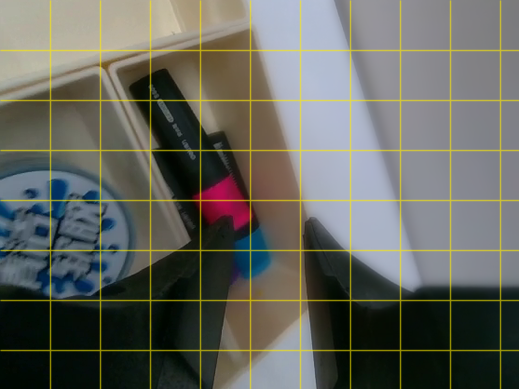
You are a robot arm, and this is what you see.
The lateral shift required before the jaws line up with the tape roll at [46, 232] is 8 cm to the left.
